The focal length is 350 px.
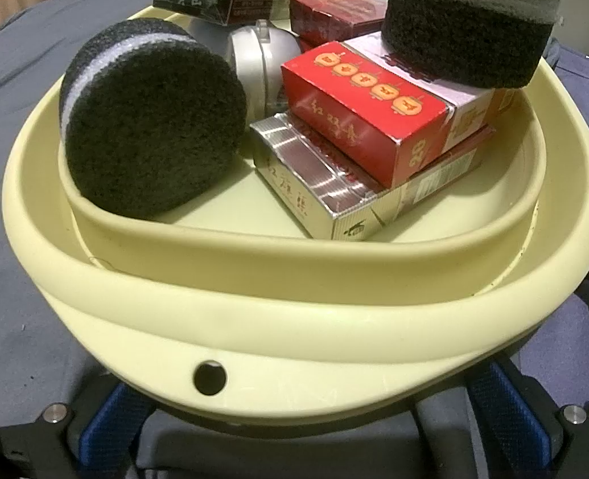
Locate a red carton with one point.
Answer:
[362,109]

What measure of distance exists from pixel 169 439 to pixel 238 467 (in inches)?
0.94

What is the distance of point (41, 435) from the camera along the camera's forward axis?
0.053 metres

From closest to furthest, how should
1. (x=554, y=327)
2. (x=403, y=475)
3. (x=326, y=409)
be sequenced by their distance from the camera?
(x=326, y=409) → (x=403, y=475) → (x=554, y=327)

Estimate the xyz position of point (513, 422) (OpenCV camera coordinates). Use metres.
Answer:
(0.055, 0.046, 0.067)

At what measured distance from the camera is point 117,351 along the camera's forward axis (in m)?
0.065

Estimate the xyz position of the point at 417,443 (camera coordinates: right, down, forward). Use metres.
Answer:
(0.037, 0.063, 0.091)

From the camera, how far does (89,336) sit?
67 mm

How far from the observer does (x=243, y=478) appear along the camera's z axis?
0.298 ft

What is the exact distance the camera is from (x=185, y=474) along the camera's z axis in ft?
0.295

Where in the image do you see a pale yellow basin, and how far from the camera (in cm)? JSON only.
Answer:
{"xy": [318, 314], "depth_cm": 6.3}

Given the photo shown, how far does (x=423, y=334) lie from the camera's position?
6.2 centimetres

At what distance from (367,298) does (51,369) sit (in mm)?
124

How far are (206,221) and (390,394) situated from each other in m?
0.100

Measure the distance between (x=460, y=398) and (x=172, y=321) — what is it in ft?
0.276

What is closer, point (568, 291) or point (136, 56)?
point (568, 291)

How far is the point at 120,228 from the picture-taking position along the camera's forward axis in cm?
9.6

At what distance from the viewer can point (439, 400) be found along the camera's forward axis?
89mm

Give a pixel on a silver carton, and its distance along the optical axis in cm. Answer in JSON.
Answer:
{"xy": [318, 183], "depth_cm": 11.2}

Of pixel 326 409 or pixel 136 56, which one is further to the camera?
pixel 136 56

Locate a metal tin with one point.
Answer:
(260, 51)
